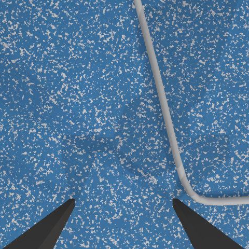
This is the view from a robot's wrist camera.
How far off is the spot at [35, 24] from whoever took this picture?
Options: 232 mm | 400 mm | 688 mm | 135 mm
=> 135 mm
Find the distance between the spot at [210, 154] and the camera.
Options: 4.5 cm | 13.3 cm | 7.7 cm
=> 13.3 cm
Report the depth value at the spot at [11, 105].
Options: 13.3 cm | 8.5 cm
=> 13.3 cm
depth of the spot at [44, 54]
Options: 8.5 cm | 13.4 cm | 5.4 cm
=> 13.4 cm
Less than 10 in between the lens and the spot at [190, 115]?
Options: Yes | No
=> Yes
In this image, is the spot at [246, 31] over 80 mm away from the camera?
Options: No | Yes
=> Yes
